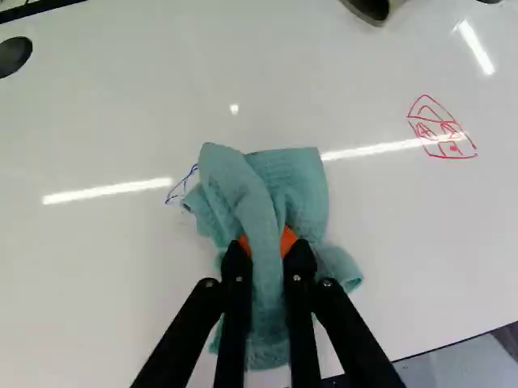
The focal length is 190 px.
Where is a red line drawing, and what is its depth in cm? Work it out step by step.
Location: (441, 135)
Endpoints: (415, 102), (458, 158)
Apparent span = √((458 - 415)² + (158 - 102)²) = 71 px
True span ≈ 9.2 cm
Distance = focal length · true span / apparent span = 190 · 9.2 / 71 = 24.6 cm
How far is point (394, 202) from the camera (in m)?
0.22
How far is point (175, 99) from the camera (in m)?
0.26
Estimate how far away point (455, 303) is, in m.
0.20
